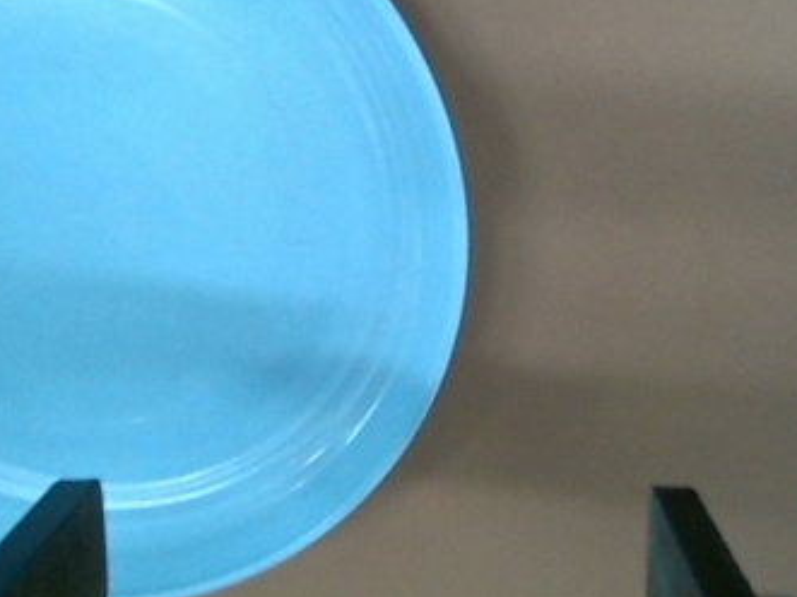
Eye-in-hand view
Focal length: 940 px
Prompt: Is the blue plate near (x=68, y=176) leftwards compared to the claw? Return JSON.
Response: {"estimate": true}

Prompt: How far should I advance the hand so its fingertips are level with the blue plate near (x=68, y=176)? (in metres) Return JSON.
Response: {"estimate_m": 0.077}

